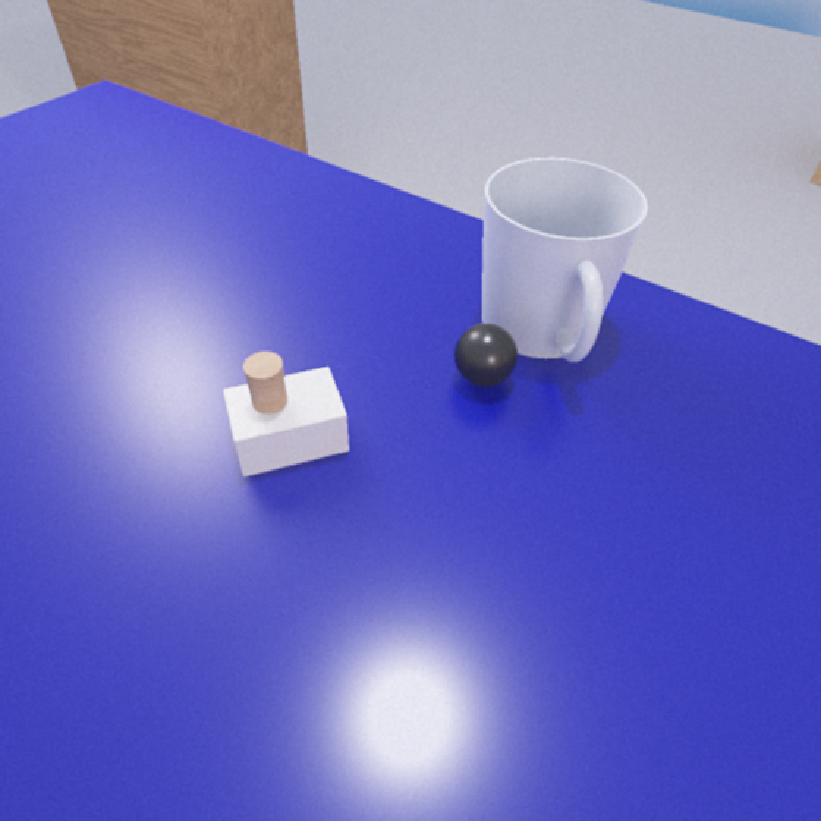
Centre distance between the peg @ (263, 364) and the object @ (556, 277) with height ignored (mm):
205 mm
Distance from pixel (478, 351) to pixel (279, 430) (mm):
127 mm
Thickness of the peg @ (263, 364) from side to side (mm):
20 mm
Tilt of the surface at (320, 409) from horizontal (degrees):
0 deg
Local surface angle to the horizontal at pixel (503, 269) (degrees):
85 deg
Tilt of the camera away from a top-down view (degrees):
43 deg
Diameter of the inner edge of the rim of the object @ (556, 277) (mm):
94 mm
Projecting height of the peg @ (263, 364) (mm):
28 mm
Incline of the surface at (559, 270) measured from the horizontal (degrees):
85 deg
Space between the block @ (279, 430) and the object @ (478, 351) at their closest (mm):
79 mm
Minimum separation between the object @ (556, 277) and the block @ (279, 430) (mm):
121 mm
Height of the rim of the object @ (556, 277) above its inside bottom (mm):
93 mm
